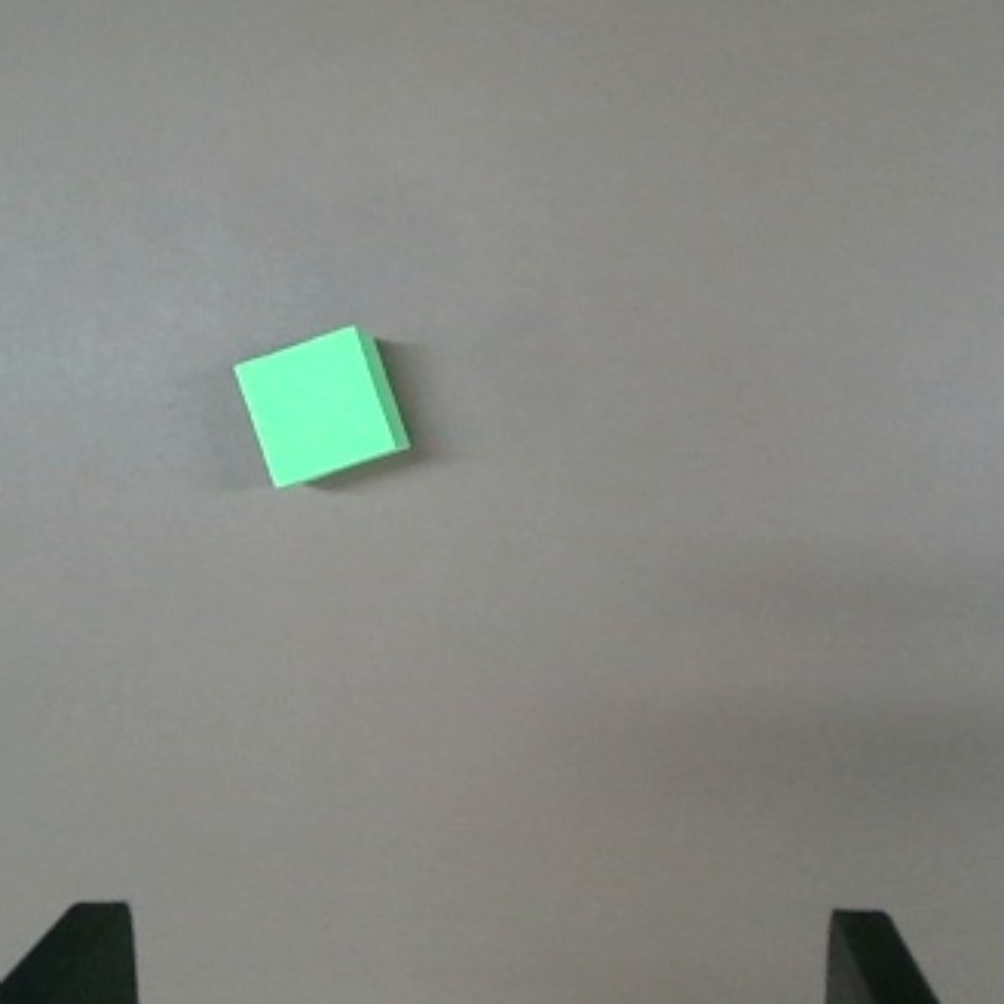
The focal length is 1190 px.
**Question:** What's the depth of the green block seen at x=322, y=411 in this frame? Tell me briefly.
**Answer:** Estimated at 55.3 cm.

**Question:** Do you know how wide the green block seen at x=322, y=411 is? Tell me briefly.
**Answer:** I'd put it at 6.6 cm.

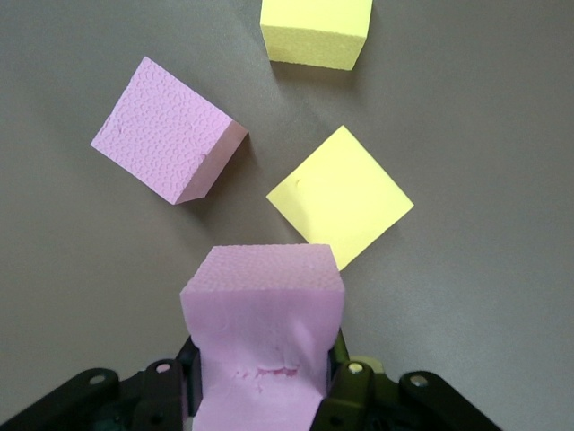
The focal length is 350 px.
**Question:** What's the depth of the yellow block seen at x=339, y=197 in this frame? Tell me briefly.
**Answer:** Estimated at 20.0 cm.

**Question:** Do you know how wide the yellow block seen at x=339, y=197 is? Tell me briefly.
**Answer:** I'd put it at 6.0 cm.

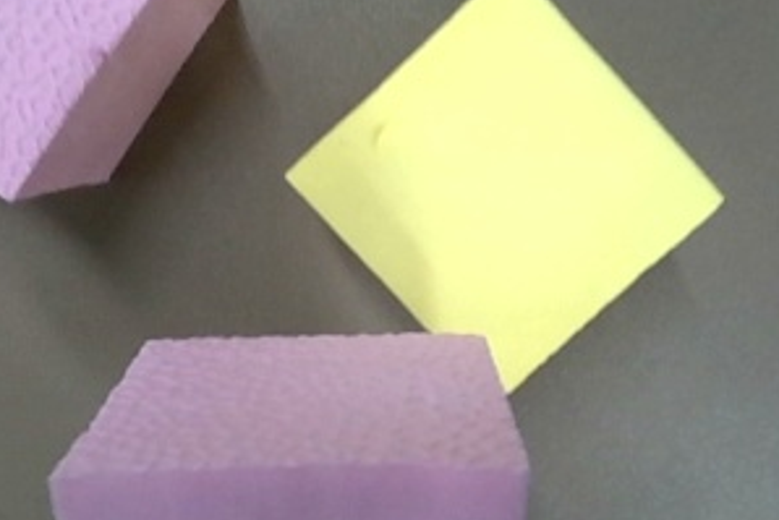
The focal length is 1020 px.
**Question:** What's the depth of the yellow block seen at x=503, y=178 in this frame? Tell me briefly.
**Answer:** Estimated at 19.6 cm.

